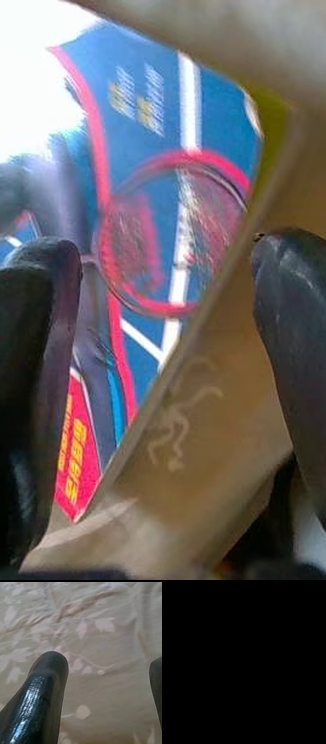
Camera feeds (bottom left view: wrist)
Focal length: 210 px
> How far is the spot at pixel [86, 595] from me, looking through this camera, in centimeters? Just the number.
37.0
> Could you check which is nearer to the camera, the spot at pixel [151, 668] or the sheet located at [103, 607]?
spot at pixel [151, 668]
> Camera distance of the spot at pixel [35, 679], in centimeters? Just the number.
7.2
